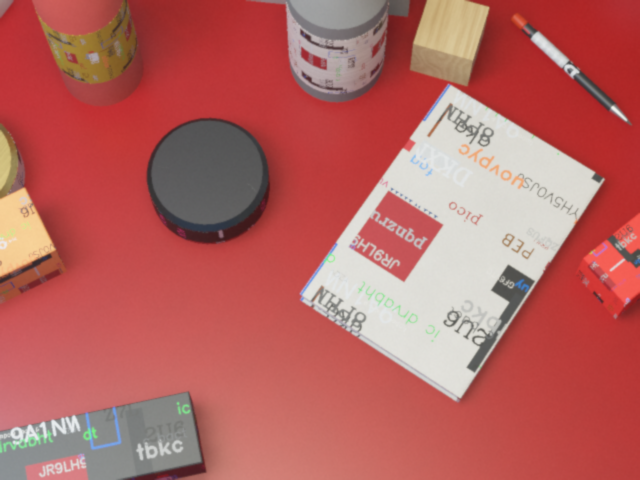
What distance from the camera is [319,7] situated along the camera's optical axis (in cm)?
97.9

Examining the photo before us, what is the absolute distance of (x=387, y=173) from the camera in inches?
41.86

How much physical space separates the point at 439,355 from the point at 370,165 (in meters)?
0.15

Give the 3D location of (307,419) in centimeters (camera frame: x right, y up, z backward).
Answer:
(-0.8, -12.2, -102.2)

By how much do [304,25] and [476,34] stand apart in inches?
5.47

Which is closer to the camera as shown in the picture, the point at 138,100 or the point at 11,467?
the point at 11,467

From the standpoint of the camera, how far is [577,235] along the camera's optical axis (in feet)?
3.49

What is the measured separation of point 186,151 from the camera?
1.05 meters

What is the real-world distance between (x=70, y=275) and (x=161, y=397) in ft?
0.41

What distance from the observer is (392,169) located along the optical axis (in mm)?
1064

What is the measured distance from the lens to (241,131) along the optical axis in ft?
3.45

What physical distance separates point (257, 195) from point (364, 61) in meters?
0.12

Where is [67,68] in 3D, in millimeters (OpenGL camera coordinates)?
(-175, 119, -1046)

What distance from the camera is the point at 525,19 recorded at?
111.1 cm

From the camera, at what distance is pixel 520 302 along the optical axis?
1032 millimetres

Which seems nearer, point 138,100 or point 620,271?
point 620,271

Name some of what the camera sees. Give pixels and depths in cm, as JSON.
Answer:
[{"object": "cube", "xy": [449, 39], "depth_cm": 106.5}, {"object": "book", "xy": [452, 242], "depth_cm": 104.7}]
